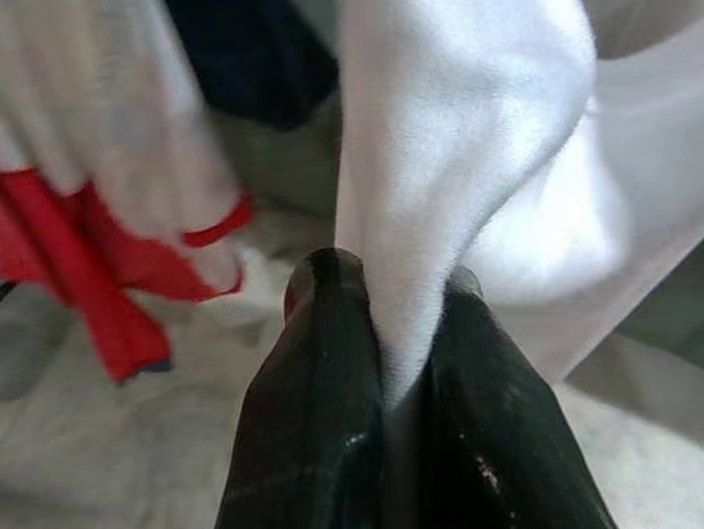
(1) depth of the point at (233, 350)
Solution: 84.9 centimetres
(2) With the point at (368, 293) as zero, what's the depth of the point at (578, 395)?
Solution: 75.6 centimetres
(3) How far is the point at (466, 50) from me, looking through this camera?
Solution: 7.1 centimetres
